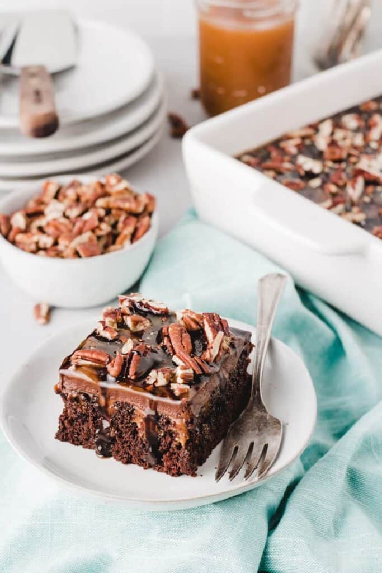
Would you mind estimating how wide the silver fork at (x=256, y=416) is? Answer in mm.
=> 24mm
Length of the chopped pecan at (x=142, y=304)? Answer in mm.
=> 34mm
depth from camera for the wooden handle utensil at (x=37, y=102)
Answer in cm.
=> 98.1cm
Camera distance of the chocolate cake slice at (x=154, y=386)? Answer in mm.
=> 708mm
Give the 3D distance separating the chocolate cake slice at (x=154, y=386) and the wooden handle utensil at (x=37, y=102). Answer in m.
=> 0.363m
